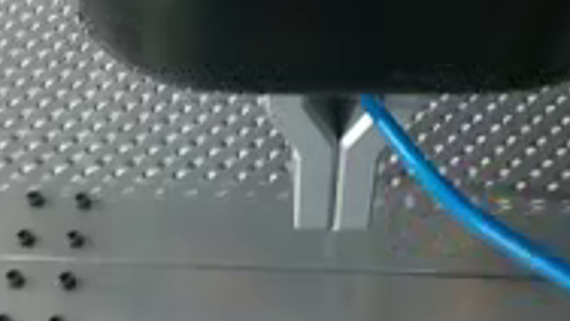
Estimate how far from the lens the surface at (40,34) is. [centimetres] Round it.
Approx. 68 cm.
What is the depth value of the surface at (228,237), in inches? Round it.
Approx. 22 in.
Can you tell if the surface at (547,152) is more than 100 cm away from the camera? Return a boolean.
False
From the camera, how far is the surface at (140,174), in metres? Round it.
Approx. 0.59 m.
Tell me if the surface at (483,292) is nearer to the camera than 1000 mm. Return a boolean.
True
